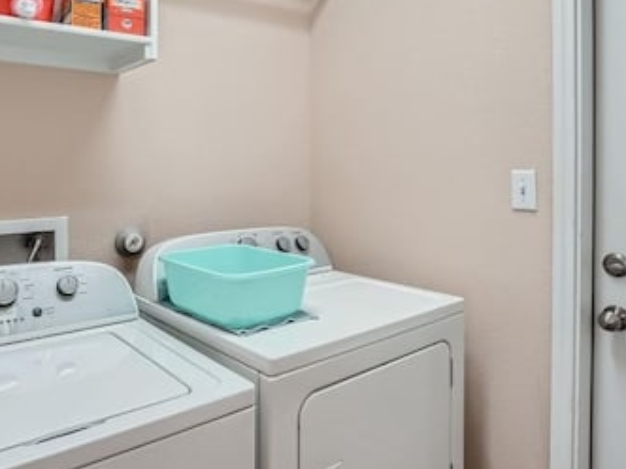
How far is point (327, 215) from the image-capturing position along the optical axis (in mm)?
2242

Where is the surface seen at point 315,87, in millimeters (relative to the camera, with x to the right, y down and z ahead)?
(6, -640, 2218)

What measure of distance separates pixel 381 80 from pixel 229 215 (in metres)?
0.77

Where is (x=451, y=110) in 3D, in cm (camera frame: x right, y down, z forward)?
(45, -42, 177)

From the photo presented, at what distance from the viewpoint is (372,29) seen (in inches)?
77.0

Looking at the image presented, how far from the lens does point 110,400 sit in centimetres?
103

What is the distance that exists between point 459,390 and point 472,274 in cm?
36

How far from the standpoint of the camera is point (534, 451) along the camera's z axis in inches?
68.0

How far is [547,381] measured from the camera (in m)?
1.67

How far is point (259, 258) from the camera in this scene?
1.73 meters

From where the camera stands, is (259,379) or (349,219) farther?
(349,219)

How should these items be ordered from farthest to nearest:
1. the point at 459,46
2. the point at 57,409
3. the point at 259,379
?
the point at 459,46 → the point at 259,379 → the point at 57,409

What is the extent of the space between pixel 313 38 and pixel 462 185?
3.08 ft

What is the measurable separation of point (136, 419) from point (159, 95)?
1.16 m

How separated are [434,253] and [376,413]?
0.67 meters

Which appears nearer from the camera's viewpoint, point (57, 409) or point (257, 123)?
point (57, 409)

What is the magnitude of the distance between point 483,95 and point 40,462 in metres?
1.52

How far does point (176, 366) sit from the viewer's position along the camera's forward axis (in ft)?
3.97

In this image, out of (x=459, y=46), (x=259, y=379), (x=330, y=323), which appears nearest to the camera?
(x=259, y=379)

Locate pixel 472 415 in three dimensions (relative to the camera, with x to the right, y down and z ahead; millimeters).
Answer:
(504, 575, 1876)

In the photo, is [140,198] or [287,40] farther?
[287,40]

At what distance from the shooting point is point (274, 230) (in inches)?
77.5

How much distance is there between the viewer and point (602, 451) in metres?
1.67
